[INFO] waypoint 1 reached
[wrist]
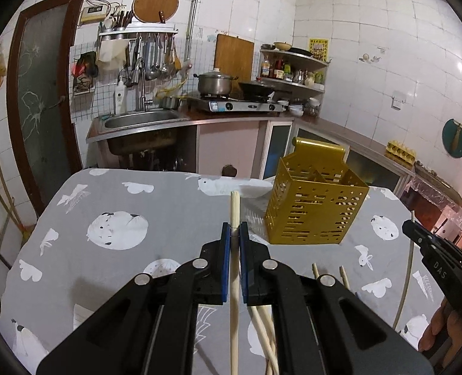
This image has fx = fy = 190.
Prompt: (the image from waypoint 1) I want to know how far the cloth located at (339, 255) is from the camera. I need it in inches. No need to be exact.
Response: 11 in

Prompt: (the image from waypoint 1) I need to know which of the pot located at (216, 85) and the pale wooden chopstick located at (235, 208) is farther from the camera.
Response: the pot

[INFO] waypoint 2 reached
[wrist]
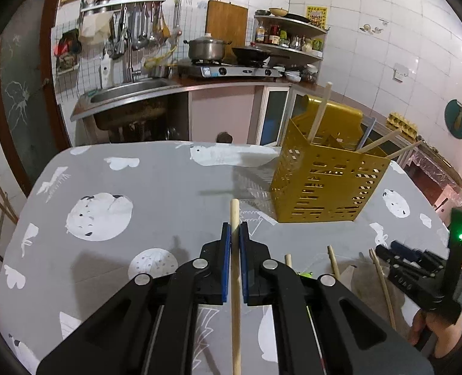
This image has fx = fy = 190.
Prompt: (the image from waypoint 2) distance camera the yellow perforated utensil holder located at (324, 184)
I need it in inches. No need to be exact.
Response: 8 in

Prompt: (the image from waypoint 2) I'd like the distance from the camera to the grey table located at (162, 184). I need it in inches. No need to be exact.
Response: 11 in

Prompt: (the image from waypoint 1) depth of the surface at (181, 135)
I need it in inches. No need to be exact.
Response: 45 in

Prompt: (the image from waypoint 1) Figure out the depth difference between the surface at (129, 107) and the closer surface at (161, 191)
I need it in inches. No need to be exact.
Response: 31 in

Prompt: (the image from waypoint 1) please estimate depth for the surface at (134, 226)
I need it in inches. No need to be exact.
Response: 12 in

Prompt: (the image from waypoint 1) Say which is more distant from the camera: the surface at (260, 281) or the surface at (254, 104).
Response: the surface at (254, 104)

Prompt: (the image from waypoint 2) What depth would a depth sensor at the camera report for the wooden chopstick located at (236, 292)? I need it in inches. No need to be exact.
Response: 4 in

